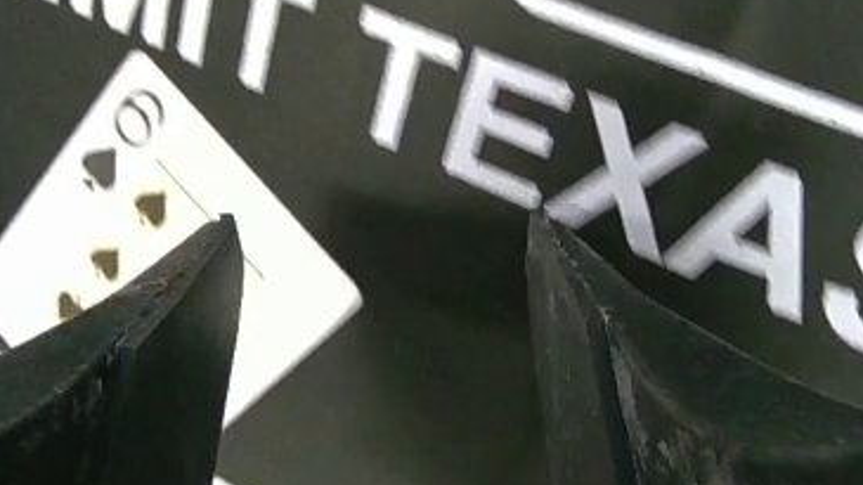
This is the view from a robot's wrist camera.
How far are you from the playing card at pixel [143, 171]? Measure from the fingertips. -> 2.4 inches.
